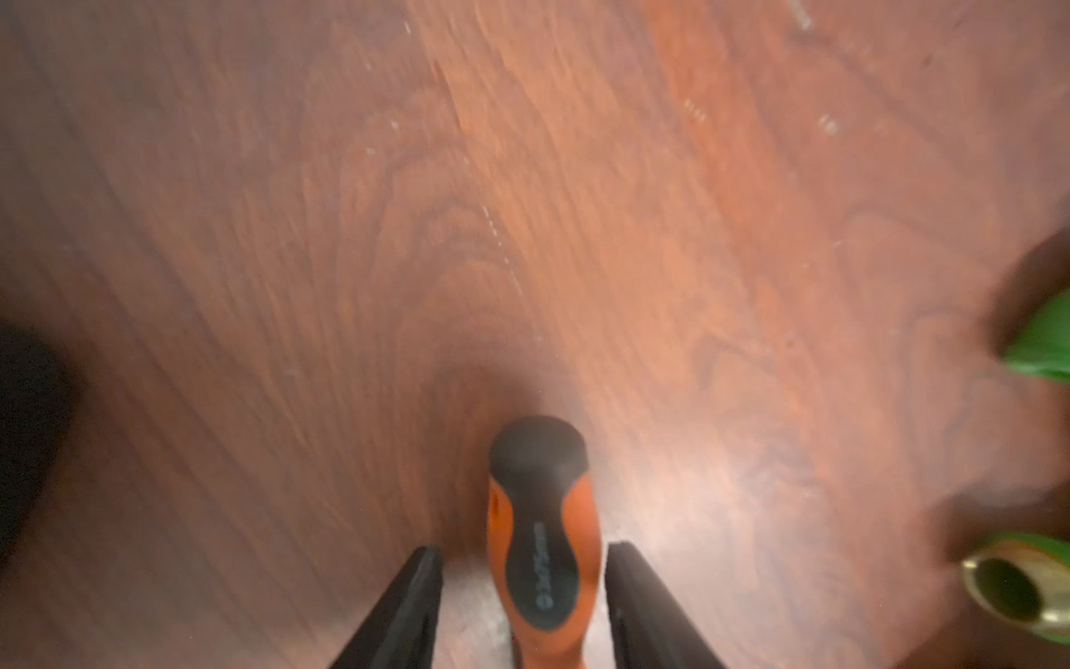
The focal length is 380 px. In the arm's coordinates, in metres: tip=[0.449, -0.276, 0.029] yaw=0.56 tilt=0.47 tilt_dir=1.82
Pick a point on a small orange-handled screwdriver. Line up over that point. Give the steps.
Small orange-handled screwdriver: pixel (544, 537)
Spot straight below the gripper: (528, 553)
Offset right in the image ≈ 0.001 m
Offset up in the image ≈ 0.011 m
Image right, in the arm's axes = (cos(yaw), sin(yaw)) = (cos(0.56), sin(0.56)) = (0.847, 0.531)
Image up, in the arm's axes = (-sin(yaw), cos(yaw)) = (-0.531, 0.847)
Move = offset right × image right + offset up × image up = 0.001 × (0.847, 0.531) + 0.011 × (-0.531, 0.847) = (-0.005, 0.010) m
Goal = tip + move = (0.449, -0.276) + (-0.005, 0.010) = (0.444, -0.266) m
Length of the move = √((-0.005)² + 0.010²) = 0.011 m
Lined up before moving (within 0.02 m)? 0.011 < 0.02, so yes
